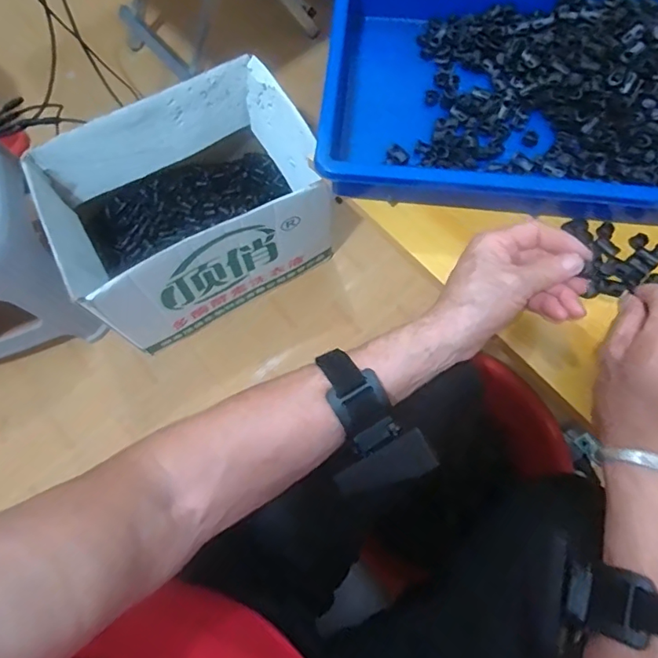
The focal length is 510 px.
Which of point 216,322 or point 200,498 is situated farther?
point 216,322

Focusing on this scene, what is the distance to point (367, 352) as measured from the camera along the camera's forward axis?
0.351 metres

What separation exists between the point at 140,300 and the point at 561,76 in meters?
0.585

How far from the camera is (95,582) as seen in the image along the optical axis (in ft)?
0.813

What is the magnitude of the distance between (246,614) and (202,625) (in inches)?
1.50

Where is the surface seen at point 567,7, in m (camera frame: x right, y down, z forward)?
(0.221, -0.301, 0.447)

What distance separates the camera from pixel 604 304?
0.416 meters

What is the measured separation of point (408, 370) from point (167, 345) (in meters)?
0.635

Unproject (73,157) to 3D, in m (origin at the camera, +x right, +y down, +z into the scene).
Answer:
(-0.400, -0.271, 0.747)

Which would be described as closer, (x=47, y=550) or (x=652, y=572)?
(x=47, y=550)

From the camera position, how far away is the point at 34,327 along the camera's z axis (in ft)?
2.741

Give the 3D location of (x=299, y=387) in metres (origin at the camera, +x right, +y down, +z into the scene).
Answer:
(-0.021, 0.036, 0.343)

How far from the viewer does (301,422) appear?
33.1 centimetres

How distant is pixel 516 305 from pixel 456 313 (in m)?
0.041

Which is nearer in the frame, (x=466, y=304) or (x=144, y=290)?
(x=466, y=304)

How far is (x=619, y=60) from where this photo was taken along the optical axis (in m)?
0.428

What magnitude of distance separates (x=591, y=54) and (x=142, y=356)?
80.6 centimetres

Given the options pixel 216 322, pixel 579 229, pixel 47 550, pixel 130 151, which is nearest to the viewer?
pixel 47 550

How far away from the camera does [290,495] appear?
462 mm

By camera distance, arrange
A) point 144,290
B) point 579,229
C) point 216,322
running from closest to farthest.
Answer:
1. point 579,229
2. point 144,290
3. point 216,322

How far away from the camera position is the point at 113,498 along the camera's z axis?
0.278 meters

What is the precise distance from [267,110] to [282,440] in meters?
0.644

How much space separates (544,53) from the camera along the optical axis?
450mm
